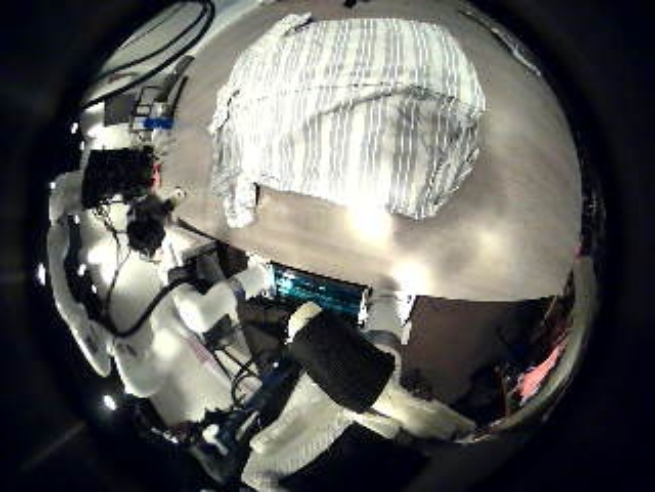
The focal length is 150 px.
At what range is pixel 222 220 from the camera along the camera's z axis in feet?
1.538

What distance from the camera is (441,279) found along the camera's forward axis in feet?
0.808

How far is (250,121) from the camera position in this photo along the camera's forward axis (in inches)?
12.12

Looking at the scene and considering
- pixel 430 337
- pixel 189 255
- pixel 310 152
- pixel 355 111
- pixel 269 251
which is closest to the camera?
pixel 355 111

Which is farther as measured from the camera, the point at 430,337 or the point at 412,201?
the point at 430,337

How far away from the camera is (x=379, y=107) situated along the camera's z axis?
8.07 inches

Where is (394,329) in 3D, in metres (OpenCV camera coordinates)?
(0.156, 0.189, 0.289)

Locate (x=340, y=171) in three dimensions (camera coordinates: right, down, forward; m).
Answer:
(0.034, -0.128, 0.264)

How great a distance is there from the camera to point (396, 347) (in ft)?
0.804

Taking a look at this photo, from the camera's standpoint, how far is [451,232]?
220 millimetres

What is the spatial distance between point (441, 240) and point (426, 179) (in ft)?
0.361

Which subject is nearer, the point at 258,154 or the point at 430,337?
the point at 258,154

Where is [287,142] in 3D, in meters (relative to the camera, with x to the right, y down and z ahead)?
(-0.072, -0.207, 0.284)

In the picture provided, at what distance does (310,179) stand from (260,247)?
0.241m

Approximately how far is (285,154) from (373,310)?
424mm

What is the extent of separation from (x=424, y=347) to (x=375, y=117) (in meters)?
1.747

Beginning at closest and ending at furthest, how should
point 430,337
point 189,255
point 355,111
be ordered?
point 355,111, point 430,337, point 189,255

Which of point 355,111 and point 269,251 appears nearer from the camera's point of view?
point 355,111

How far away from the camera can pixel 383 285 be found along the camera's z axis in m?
0.301

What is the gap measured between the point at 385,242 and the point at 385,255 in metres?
0.025

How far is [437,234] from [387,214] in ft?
0.317

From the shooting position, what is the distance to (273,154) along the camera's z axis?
0.306 metres

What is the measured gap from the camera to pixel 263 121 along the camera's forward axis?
295 millimetres
